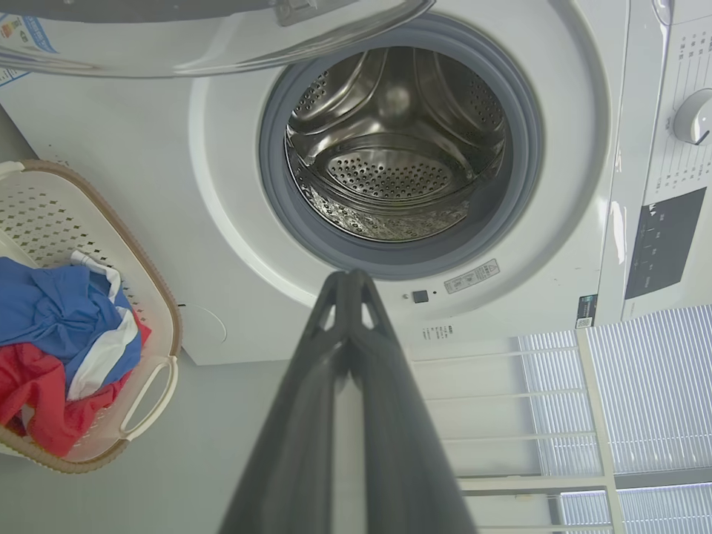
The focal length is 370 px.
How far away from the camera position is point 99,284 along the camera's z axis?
45.8 centimetres

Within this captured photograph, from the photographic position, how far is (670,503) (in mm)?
1405

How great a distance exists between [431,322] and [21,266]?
1.782ft

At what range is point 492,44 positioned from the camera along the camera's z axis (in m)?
0.358

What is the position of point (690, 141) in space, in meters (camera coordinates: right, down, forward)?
(0.365, -0.137, 0.369)

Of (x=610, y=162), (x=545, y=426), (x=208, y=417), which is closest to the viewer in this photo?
(x=610, y=162)

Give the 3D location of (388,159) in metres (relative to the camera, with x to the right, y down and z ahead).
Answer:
(0.073, -0.248, 0.826)

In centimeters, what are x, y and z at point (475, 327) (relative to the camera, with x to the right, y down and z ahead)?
(18.7, 9.5, 56.6)

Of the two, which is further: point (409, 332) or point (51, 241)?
point (409, 332)

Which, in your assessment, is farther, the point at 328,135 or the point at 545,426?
the point at 545,426

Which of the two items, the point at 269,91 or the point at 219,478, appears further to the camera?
the point at 219,478

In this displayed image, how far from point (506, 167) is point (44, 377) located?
0.551 metres

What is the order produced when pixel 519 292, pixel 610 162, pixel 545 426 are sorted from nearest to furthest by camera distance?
pixel 610 162
pixel 519 292
pixel 545 426

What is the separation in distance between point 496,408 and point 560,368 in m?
0.388

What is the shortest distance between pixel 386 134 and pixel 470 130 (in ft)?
0.599

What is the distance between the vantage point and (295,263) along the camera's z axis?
21.72 inches

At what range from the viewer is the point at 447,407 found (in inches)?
78.60

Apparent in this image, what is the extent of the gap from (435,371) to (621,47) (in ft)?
6.273

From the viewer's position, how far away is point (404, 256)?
54.8 centimetres

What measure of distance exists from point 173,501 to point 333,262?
0.524 meters

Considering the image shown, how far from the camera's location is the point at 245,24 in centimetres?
36.7

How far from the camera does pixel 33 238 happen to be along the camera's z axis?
444 millimetres

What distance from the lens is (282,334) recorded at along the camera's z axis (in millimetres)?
629
